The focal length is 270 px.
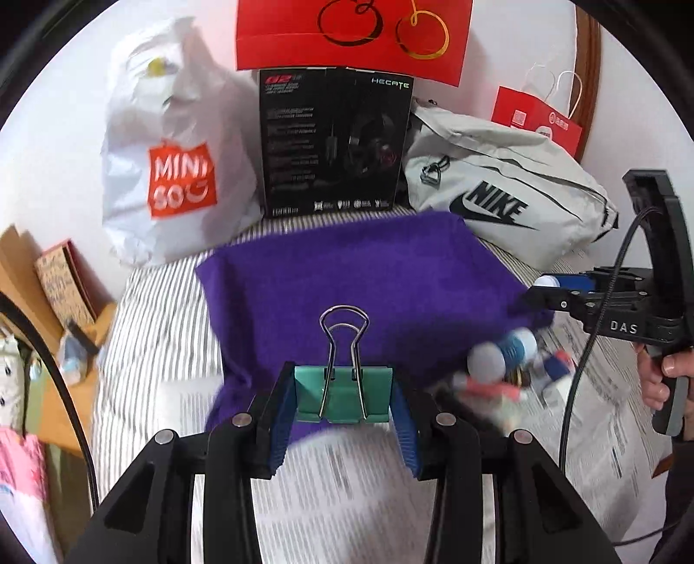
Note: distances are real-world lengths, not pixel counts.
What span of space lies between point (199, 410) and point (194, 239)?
0.711 feet

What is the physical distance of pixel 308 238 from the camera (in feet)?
1.03

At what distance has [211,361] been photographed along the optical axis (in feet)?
0.76

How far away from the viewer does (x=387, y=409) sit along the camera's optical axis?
10.6 centimetres

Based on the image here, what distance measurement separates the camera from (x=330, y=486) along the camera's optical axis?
0.17 metres

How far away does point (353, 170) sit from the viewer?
1.189 ft

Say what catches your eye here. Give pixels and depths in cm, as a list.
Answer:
- headset box (334, 143): 32.3 cm

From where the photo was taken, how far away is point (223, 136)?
226 millimetres

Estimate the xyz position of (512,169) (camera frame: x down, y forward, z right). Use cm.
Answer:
(-20.3, 31.3, 26.0)

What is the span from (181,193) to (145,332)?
162 millimetres

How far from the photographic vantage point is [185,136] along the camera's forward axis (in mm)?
187

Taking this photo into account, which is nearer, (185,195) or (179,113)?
(179,113)

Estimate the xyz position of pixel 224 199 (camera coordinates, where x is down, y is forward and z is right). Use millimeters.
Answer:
(-124, 286, -144)

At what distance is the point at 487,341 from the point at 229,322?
235 mm

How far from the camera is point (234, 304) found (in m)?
0.25

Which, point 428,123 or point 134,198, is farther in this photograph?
point 428,123

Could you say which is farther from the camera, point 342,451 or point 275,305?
point 275,305

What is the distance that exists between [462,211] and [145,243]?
1.509 ft
